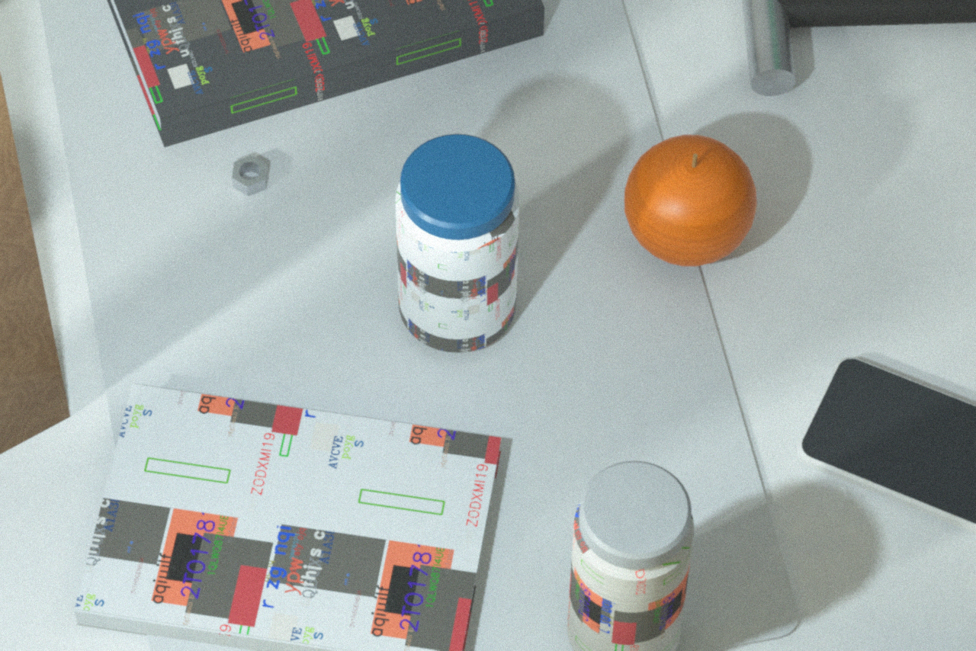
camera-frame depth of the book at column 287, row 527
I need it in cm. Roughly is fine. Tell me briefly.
It's 171 cm away.

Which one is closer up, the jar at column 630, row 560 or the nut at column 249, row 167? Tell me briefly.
It looks like the jar is nearer.

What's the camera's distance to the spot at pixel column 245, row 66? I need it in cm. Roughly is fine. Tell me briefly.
Approximately 186 cm.

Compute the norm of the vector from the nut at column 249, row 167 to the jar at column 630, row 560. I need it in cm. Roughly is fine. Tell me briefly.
Best guess: 40 cm.

